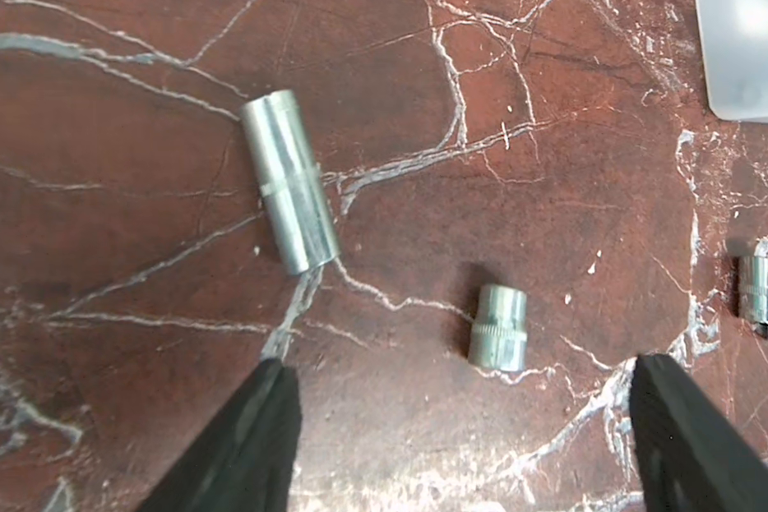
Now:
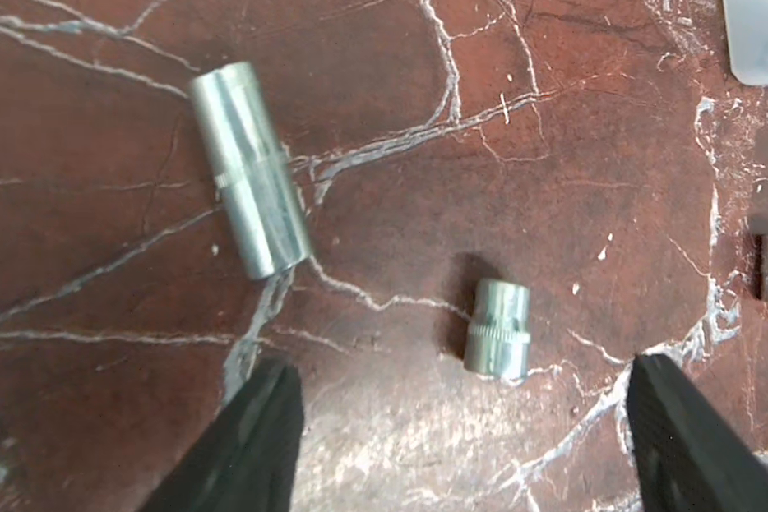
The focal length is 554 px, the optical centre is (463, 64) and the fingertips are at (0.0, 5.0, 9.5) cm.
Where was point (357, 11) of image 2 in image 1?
[379, 48]
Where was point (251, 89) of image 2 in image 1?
[292, 113]
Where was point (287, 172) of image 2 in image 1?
[319, 184]
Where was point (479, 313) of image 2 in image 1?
[482, 314]
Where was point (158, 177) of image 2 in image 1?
[211, 186]
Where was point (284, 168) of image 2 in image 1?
[317, 181]
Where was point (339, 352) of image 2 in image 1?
[359, 345]
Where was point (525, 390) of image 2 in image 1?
[522, 389]
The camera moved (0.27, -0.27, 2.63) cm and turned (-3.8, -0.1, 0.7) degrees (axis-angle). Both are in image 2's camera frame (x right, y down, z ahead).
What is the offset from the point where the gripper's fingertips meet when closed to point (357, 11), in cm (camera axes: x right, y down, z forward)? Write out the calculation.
Same point in image 1: (379, 48)
Lens distortion: small
Corrected for the turn = (379, 48) rotated by (3.8, 0.1, -0.7) degrees = (379, 12)
Shift in x = 379 - 357 = 22 px
Pixels from centre = 379 - 463 = -84 px
Depth = (focal length * move right - pixels from centre * move ahead) / shift = (554 * 0.27 - (-84) * 2.63) / 22 = (149.58 - (-220.92)) / 22 = 370.5 / 22 = 16.8 cm
Right of the camera = (x - centre x) * depth / focal length = (357 - 463) * 16.8 / 554 = -3.2 cm
Down from the camera = (y - centre y) * depth / focal length = (11 - 64) * 16.8 / 554 = -1.6 cm
Offset = (right, down, depth) - fingertips = (-3.2, -1.6, 16.8) - (0.0, 5.0, 9.5) = (-3.2, -6.6, 7.3) cm
Between the fingers? no
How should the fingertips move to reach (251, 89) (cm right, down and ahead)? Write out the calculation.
Same point in image 1: (292, 113)
Lens distortion: small
Corrected for the turn = (292, 113) rotated by (3.8, 0.1, -0.7) degrees = (294, 78)
Shift in x = 294 - 251 = 43 px
Pixels from centre = 294 - 463 = -169 px
Depth = (focal length * move right - pixels from centre * move ahead) / shift = (554 * 0.27 - (-169) * 2.63) / 43 = (149.58 - (-444.47)) / 43 = 594.05 / 43 = 13.8 cm
Right of the camera = (x - centre x) * depth / focal length = (251 - 463) * 13.8 / 554 = -5.3 cm
Down from the camera = (y - centre y) * depth / focal length = (89 - 64) * 13.8 / 554 = 0.6 cm
Offset = (right, down, depth) - fingertips = (-5.3, 0.6, 13.8) - (0.0, 5.0, 9.5) = (-5.3, -4.4, 4.3) cm
Between the fingers? no
